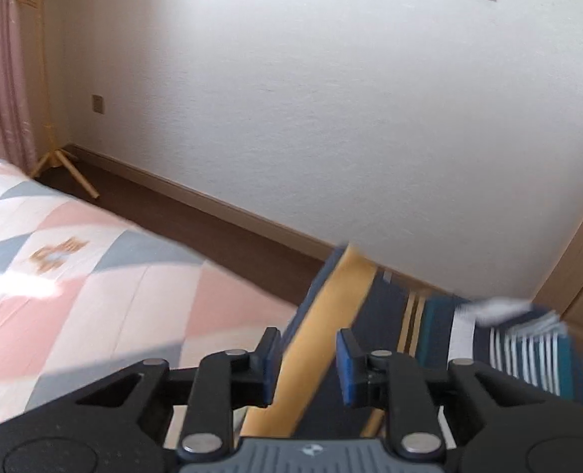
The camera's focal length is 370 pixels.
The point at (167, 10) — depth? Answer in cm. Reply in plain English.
The point at (167, 10) is at a depth of 114.4 centimetres.
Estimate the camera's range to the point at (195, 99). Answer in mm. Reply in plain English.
The point at (195, 99) appears at a camera distance of 1300 millimetres.
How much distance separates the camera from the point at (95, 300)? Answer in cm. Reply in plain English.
The camera is separated from the point at (95, 300) by 35.0 centimetres.
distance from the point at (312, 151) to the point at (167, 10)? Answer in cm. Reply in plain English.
The 3D distance between the point at (312, 151) and the point at (167, 10) comes to 77.1 centimetres.
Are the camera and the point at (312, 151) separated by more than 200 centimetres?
no
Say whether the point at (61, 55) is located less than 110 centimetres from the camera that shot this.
no
